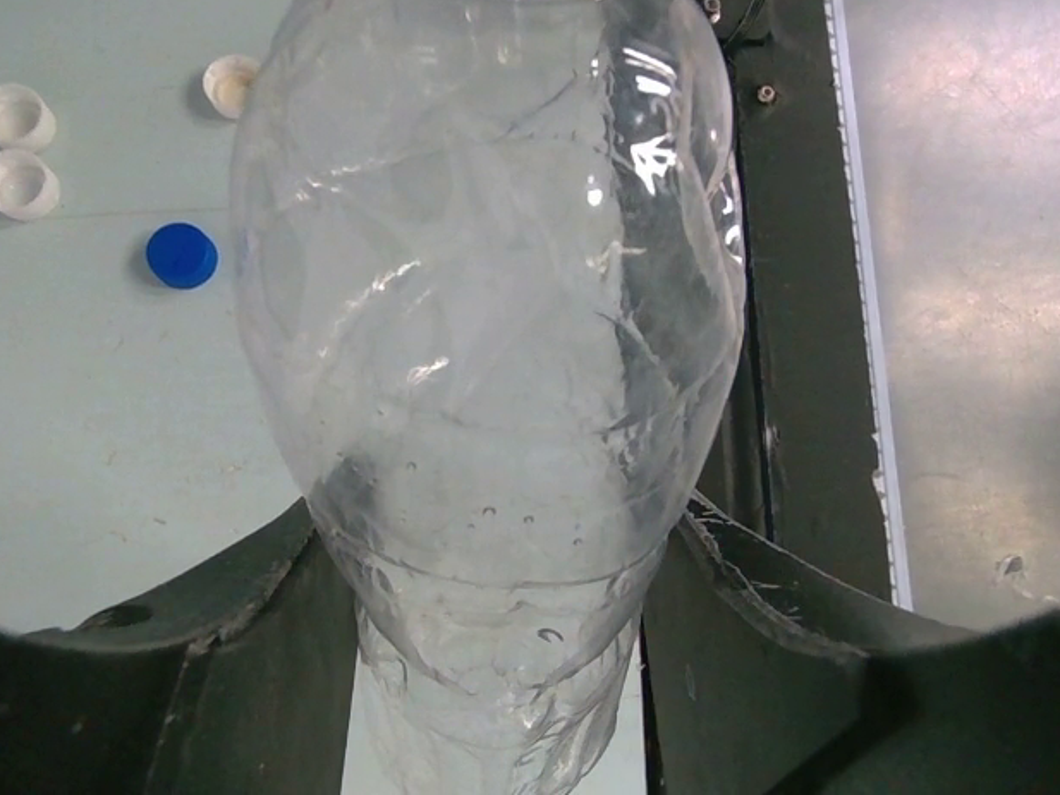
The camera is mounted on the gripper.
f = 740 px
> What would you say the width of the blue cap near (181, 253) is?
approximately 1.2 inches
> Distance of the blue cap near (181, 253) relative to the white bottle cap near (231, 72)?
approximately 3.9 inches
